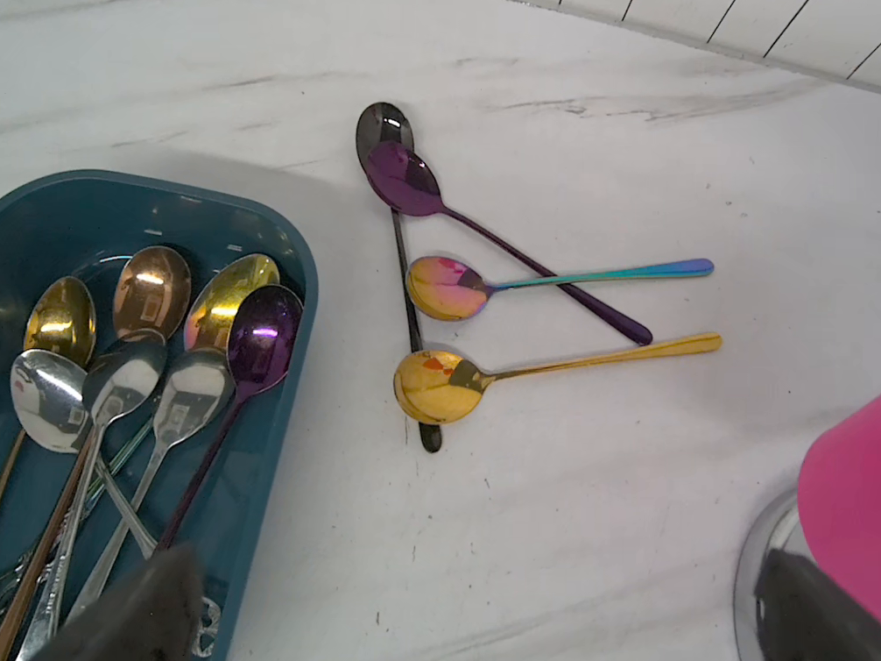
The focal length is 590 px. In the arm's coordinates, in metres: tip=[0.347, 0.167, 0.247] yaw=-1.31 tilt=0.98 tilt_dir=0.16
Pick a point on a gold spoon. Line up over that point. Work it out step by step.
Gold spoon: pixel (444, 384)
Where the gripper would land: (412, 598)
Offset right in the picture ~ 0.011 m
Offset up in the picture ~ 0.094 m
Picture right, in the arm's axes = (cos(yaw), sin(yaw)) = (cos(-1.31), sin(-1.31)) = (0.258, -0.966)
Picture up, in the arm's axes = (-sin(yaw), cos(yaw)) = (0.966, 0.258)
Move = offset right * picture right + offset up * picture up = 0.011 * (0.258, -0.966) + 0.094 * (0.966, 0.258) = (0.094, 0.014) m
New position = tip + move = (0.347, 0.167) + (0.094, 0.014) = (0.441, 0.181) m
Distance to move = sqrt(0.094**2 + 0.014**2) = 0.095 m
Already lined up (within 0.02 m)? 0.095 >= 0.02, so no
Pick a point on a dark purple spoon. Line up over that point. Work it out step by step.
Dark purple spoon: pixel (404, 182)
Where the gripper would land: (412, 598)
Offset right in the picture ~ -0.019 m
Offset up in the picture ~ 0.215 m
Picture right, in the arm's axes = (cos(yaw), sin(yaw)) = (cos(-1.31), sin(-1.31)) = (0.258, -0.966)
Picture up, in the arm's axes = (-sin(yaw), cos(yaw)) = (0.966, 0.258)
Move = offset right * picture right + offset up * picture up = -0.019 * (0.258, -0.966) + 0.215 * (0.966, 0.258) = (0.203, 0.074) m
New position = tip + move = (0.347, 0.167) + (0.203, 0.074) = (0.550, 0.241) m
Distance to move = sqrt(0.203**2 + 0.074**2) = 0.216 m
Already lined up (within 0.02 m)? 0.216 >= 0.02, so no
